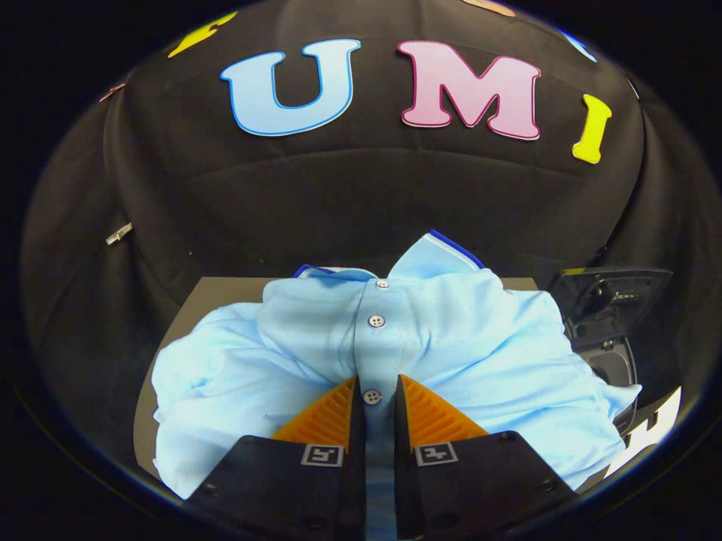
Tell me whether point (528, 261) is closer to the camera than the shirt located at (374, 353).
no

What's the depth of point (432, 431) in this frame?
I'd estimate 8.0 cm.

How much depth separates point (464, 356) from point (274, 216)?
That's about 49.9 cm.

Which one's nearer, point (228, 264) or point (508, 232)?
Should be point (508, 232).

